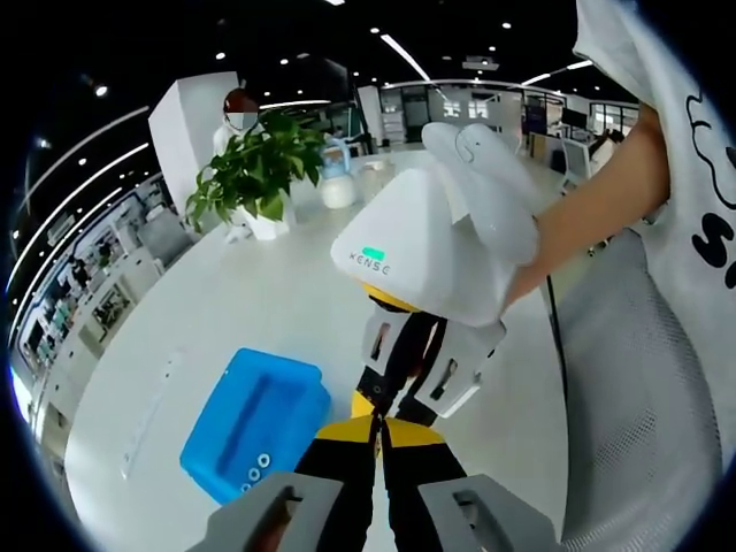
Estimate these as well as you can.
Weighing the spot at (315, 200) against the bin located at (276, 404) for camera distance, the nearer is the bin located at (276, 404).
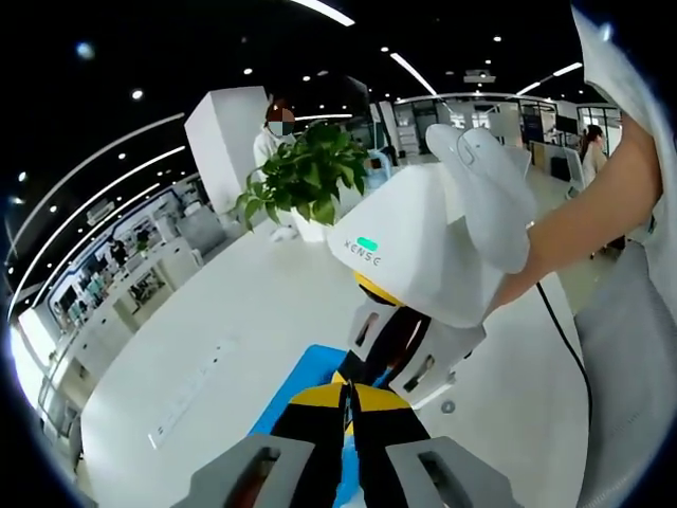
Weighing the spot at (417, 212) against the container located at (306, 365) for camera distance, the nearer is the spot at (417, 212).
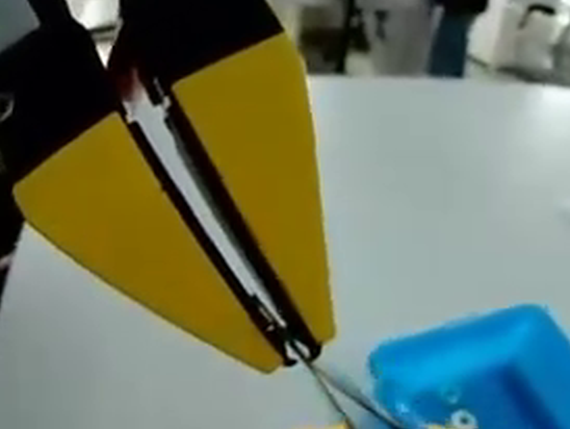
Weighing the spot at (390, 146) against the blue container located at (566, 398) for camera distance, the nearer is the blue container located at (566, 398).
